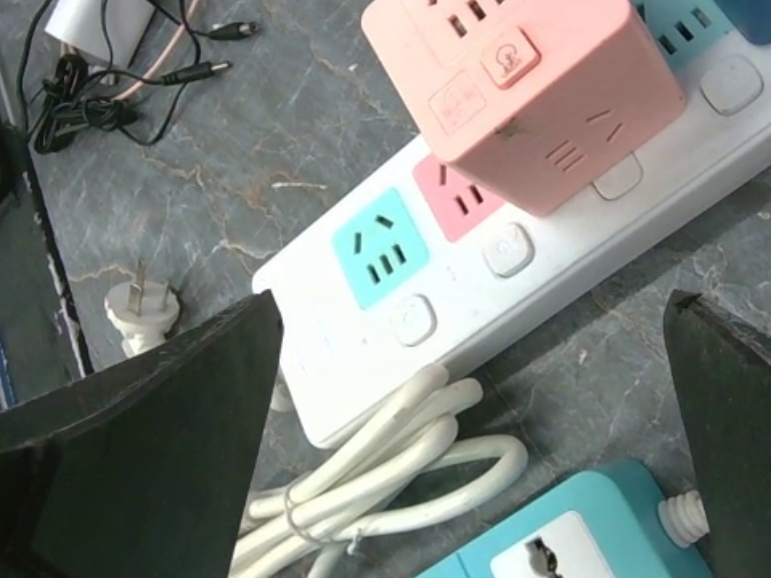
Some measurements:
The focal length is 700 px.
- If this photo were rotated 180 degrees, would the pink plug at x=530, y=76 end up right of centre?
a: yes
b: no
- b: no
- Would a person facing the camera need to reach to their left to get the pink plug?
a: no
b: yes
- b: yes
